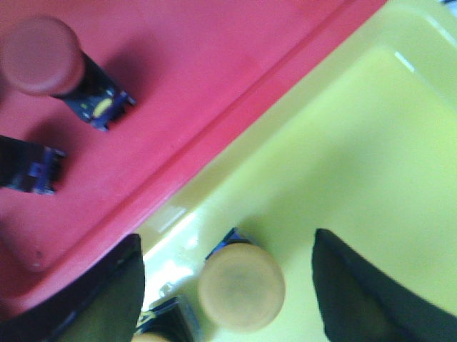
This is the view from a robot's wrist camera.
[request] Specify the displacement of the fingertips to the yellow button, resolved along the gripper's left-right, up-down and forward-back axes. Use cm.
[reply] Right: 0.3 cm, down: 3.4 cm, forward: 2.7 cm
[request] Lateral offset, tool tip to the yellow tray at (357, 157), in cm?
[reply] Right: 8.1 cm
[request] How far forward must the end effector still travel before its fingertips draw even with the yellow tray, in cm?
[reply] 11.9 cm
